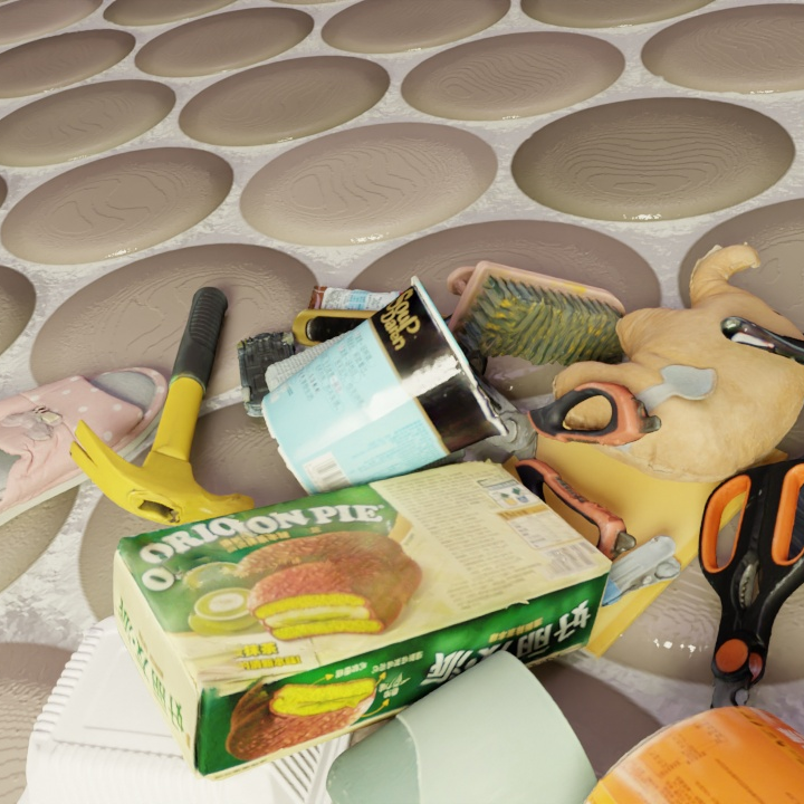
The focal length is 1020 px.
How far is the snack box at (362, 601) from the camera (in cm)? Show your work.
Endpoints: (143, 680), (582, 536)
Real size: about 24.1 cm
Apparent size = sqrt((582 - 143)^2 + (680 - 536)^2) = 462 px
Depth = focal length * real size / apparent size = 1020 * 24.1 / 462 = 53.2 cm
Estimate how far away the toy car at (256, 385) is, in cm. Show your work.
Endpoints: (261, 333), (260, 417)
Real size: about 6.7 cm
Apparent size = sqrt((261 - 260)^2 + (417 - 333)^2) = 84 px
Depth = focal length * real size / apparent size = 1020 * 6.7 / 84 = 81.4 cm
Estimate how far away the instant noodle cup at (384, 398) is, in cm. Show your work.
Endpoints: (280, 456), (464, 352)
Real size: about 12.7 cm
Apparent size = sqrt((464 - 280)^2 + (456 - 352)^2) = 211 px
Depth = focal length * real size / apparent size = 1020 * 12.7 / 211 = 61.4 cm
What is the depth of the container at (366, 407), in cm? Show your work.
Endpoints: (324, 344), (405, 474)
Real size: about 10.7 cm
Apparent size = sqrt((405 - 324)^2 + (474 - 344)^2) = 153 px
Depth = focal length * real size / apparent size = 1020 * 10.7 / 153 = 71.3 cm
